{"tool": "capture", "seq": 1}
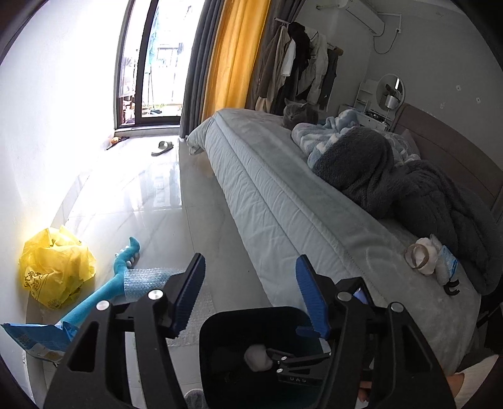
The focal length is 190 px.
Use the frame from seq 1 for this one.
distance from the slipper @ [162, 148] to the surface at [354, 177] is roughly 148.0 centimeters
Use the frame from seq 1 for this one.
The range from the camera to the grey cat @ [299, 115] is 81.0 centimeters.
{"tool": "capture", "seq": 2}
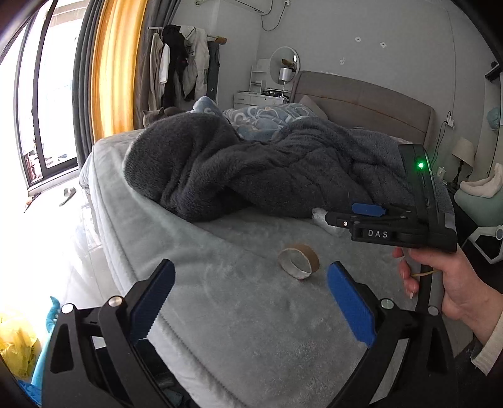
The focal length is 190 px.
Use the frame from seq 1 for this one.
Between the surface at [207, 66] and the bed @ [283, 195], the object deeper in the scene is the surface at [207, 66].
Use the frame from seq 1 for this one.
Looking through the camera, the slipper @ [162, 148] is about 142.7 centimeters away.
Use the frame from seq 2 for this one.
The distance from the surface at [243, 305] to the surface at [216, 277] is 5.2 centimeters.
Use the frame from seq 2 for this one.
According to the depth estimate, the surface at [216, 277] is 23.3 centimeters from the camera.
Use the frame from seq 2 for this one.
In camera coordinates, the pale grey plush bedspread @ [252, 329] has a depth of 17.6 centimeters.
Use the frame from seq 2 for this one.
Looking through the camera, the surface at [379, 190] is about 38.3 centimeters away.
